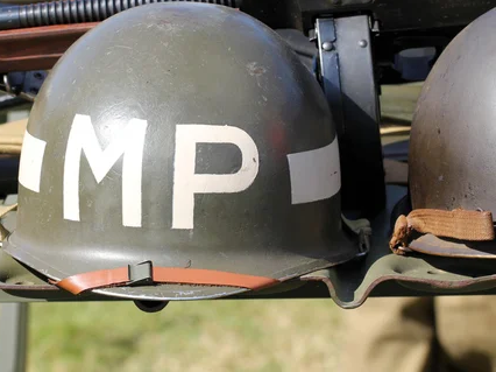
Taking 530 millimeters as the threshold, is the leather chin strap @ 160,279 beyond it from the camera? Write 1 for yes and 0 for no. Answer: 1
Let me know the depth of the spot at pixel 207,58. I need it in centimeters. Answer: 104.5 centimeters
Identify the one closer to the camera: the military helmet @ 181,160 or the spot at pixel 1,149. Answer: The military helmet @ 181,160
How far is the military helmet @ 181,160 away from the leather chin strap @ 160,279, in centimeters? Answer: 8.3 centimeters
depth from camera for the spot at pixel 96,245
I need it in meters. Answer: 1.039 meters
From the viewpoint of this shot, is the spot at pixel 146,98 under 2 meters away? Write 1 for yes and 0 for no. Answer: 1
